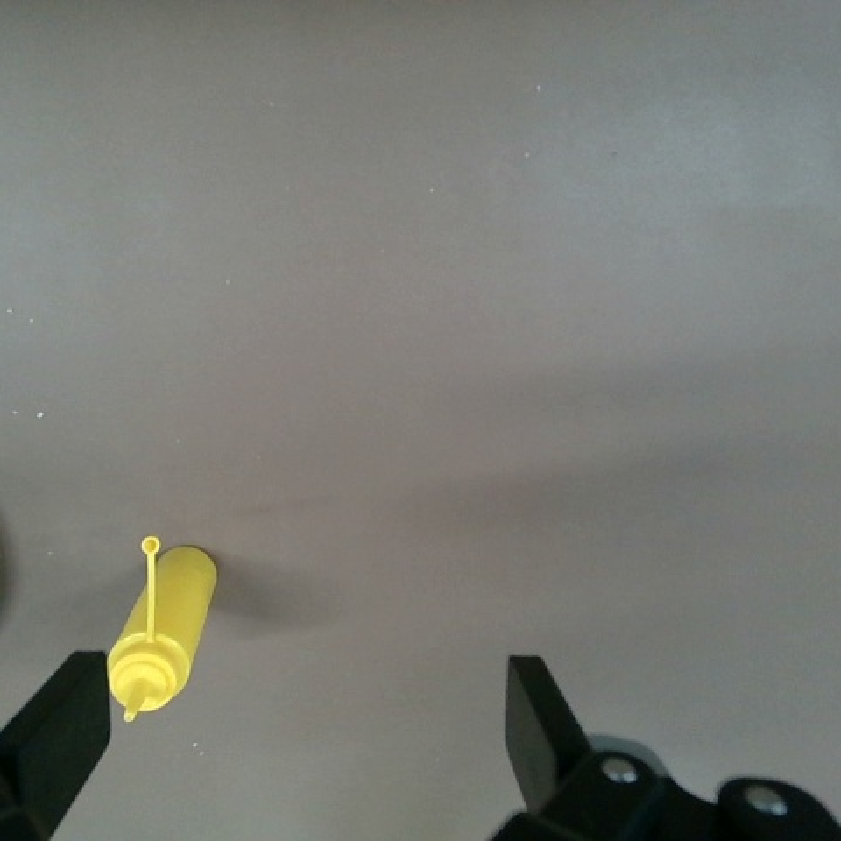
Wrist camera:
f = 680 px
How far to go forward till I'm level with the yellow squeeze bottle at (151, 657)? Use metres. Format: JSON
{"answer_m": 0.203}
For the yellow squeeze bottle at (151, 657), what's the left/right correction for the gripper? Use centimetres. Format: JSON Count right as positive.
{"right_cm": -10.3}
